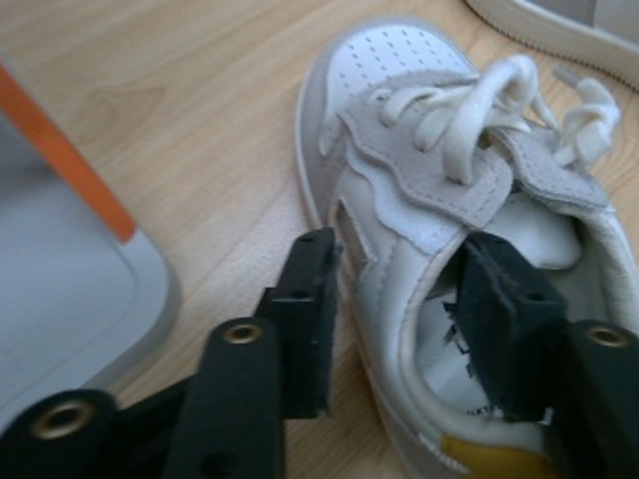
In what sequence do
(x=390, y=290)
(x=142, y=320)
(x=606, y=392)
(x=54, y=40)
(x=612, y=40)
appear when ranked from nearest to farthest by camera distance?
(x=606, y=392) → (x=390, y=290) → (x=142, y=320) → (x=612, y=40) → (x=54, y=40)

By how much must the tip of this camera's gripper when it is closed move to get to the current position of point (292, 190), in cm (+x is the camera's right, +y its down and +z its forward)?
(-2.9, -2.6, 5.3)

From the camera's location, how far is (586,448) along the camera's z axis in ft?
0.191

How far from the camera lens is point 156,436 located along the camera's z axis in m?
0.066

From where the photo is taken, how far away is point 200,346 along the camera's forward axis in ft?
0.474

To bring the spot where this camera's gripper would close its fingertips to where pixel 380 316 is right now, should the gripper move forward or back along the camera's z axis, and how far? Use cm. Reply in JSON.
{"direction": "back", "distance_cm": 2.9}

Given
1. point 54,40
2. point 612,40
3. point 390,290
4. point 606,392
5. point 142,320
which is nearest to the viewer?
point 606,392

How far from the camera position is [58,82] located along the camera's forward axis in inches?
7.30

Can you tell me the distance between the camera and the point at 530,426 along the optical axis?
7.0 cm

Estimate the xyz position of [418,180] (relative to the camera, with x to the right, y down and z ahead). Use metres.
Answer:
(0.020, -0.012, 0.085)

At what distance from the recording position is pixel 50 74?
187 mm

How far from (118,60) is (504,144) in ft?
0.559

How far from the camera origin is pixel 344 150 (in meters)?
0.102

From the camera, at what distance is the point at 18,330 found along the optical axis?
13.8 cm

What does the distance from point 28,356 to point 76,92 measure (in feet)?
0.350

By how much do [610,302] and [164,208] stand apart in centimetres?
14.3

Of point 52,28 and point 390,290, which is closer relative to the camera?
point 390,290

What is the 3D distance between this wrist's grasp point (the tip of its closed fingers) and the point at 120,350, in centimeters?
8.6

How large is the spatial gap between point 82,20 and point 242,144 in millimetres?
98

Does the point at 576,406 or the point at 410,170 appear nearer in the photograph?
the point at 576,406

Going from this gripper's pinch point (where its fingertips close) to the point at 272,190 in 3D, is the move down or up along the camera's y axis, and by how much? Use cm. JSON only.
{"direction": "up", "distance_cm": 2.6}

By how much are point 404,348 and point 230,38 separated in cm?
16.6

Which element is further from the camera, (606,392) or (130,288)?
(130,288)

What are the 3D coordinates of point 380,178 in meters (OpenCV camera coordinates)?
(0.013, -0.013, 0.092)

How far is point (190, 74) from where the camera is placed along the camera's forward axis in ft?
0.614

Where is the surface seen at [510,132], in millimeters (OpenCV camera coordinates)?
(38, -22, 84)

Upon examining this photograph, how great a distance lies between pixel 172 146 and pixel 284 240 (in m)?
0.059
